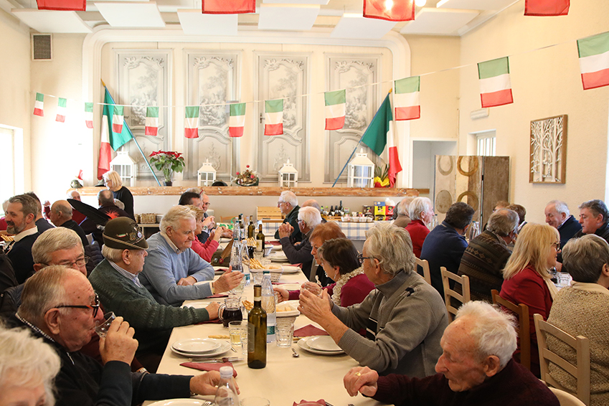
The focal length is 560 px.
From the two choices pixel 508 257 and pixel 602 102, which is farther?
pixel 602 102

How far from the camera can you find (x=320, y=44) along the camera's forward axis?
11706mm

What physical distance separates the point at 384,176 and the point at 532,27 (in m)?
3.85

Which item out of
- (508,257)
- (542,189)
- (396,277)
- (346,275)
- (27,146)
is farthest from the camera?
(27,146)

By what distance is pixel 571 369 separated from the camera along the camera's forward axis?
2.45 m

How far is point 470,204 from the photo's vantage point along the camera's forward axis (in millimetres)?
8989

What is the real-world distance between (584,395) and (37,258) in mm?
2672

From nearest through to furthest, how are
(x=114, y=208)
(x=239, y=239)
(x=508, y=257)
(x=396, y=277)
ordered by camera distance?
(x=396, y=277) → (x=508, y=257) → (x=239, y=239) → (x=114, y=208)

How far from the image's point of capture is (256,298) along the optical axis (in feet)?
7.31

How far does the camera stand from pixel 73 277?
178 centimetres

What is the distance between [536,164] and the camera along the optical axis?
27.7ft

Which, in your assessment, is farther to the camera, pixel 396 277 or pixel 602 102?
pixel 602 102

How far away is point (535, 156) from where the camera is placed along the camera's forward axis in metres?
8.51

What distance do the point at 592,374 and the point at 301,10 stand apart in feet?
25.7

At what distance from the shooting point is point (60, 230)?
115 inches

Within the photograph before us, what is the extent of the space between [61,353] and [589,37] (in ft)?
20.1

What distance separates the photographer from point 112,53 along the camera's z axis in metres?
11.2

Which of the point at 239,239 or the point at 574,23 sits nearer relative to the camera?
the point at 239,239

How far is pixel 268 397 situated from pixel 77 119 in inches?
403

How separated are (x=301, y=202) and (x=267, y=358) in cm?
768

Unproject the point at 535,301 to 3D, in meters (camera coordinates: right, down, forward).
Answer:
(1.34, 0.58, 3.32)

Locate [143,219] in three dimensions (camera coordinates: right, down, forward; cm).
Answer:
(-278, 29, 946)

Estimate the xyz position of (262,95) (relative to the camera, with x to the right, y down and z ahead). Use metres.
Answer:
(-0.88, -2.22, 11.68)
